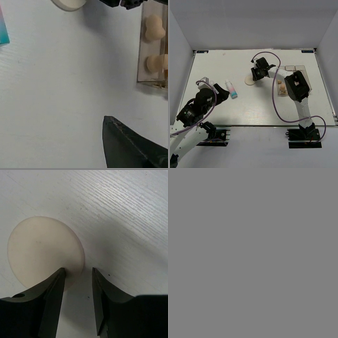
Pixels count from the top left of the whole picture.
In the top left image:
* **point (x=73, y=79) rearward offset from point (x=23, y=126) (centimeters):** 6.8
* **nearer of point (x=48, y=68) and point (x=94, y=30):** point (x=48, y=68)
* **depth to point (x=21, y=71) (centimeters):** 37.9
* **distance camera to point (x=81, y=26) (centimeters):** 46.1
